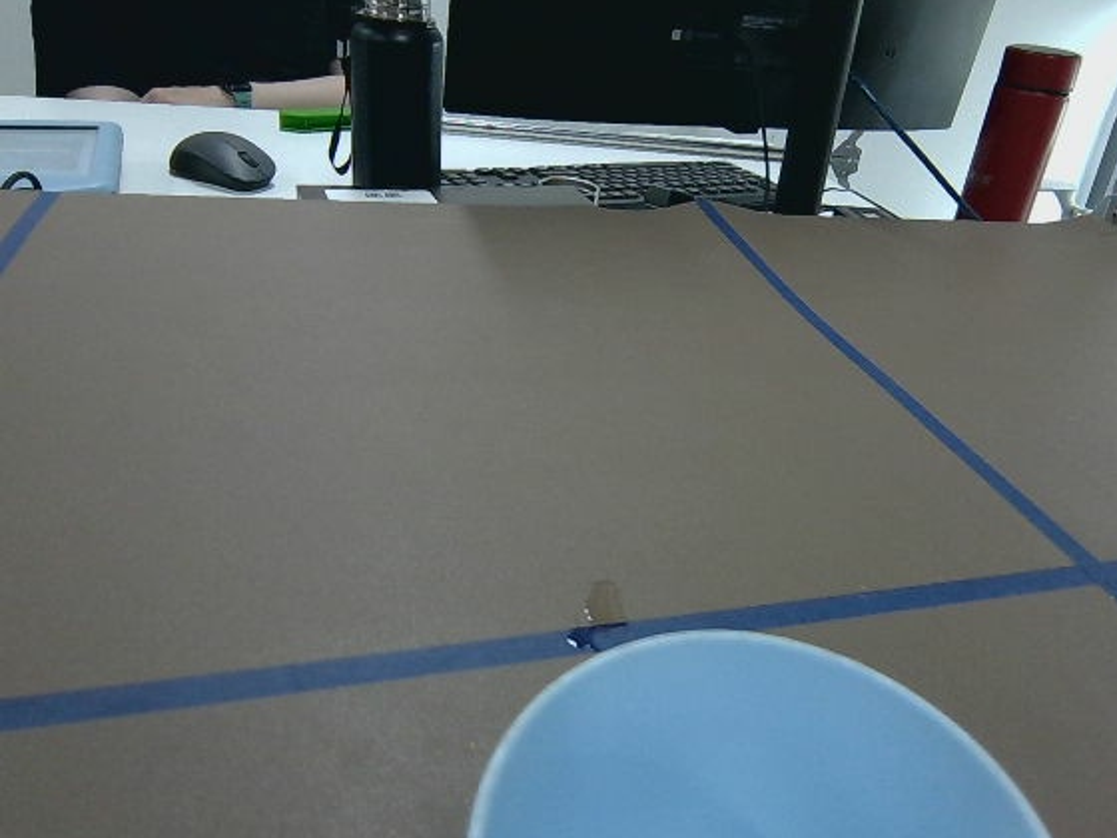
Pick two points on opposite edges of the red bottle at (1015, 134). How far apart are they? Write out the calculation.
True size ≈ 6.1 cm
Edges: (982, 124), (1052, 146)
Apparent size = √((1052 − 982)² + (146 − 124)²) = 73 px
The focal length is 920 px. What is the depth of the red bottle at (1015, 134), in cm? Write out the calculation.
Depth = focal length × true size / apparent size = 920 × 6.1 / 73 = 76.9 cm
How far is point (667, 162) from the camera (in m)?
1.083
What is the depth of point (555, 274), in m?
0.505
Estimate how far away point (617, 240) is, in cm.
56.7
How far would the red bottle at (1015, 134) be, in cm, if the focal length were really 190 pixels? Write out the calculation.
Depth = focal length × true size / apparent size = 190 × 6.1 / 73 = 15.9 cm
